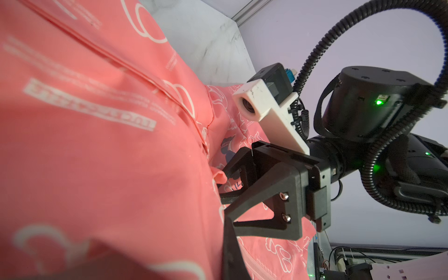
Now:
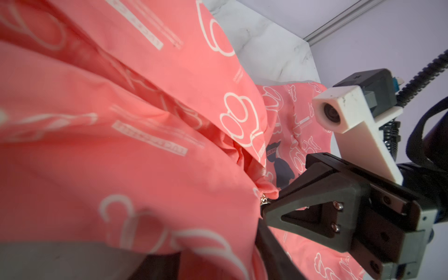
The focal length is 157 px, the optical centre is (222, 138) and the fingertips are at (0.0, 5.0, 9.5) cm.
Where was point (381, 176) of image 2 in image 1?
[297, 152]
